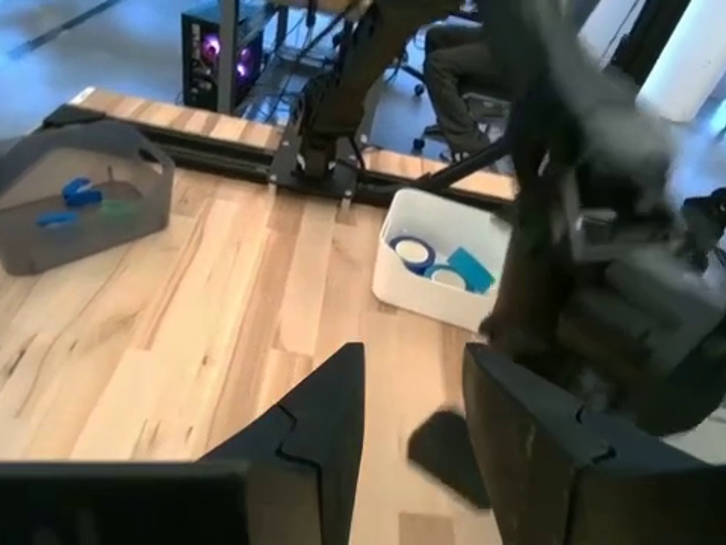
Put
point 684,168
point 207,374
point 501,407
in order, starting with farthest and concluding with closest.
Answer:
point 684,168, point 207,374, point 501,407

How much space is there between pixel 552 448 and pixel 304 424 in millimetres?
34

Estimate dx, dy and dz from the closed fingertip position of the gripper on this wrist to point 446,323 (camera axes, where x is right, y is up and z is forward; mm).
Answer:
(86, -39, 460)

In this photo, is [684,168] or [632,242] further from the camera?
[684,168]

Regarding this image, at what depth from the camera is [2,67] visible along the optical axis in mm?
2522

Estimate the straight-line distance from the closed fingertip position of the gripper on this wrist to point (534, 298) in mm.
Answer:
190

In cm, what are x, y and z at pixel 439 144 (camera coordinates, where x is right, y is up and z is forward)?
(43.4, 72.6, 278.6)

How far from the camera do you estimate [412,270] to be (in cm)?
59.0

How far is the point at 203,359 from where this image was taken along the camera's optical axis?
471 mm

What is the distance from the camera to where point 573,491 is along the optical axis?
2.35 inches

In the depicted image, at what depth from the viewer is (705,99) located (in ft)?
12.996

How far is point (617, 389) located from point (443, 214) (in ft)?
1.374

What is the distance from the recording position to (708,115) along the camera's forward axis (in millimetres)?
4245

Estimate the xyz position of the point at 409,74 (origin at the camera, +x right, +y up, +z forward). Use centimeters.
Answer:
(33.0, 141.0, 350.1)

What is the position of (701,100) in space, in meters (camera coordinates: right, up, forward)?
(2.764, 1.405, 3.927)

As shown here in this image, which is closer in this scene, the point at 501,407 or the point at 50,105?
the point at 501,407

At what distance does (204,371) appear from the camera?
46.1 cm

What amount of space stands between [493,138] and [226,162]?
1.920 m

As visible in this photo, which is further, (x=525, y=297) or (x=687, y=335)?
(x=525, y=297)

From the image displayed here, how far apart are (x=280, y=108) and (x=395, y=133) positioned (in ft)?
2.242

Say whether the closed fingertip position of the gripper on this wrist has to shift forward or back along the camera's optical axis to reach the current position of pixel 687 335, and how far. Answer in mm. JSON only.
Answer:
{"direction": "forward", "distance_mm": 95}

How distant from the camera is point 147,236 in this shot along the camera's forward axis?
58.4cm

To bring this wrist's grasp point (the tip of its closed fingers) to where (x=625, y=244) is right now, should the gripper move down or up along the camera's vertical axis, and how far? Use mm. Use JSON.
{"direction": "up", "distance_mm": 34}

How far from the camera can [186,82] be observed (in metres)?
2.420

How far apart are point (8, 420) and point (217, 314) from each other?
0.641 feet

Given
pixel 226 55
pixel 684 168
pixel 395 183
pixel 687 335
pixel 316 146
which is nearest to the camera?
pixel 687 335

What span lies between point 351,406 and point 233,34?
6.484ft
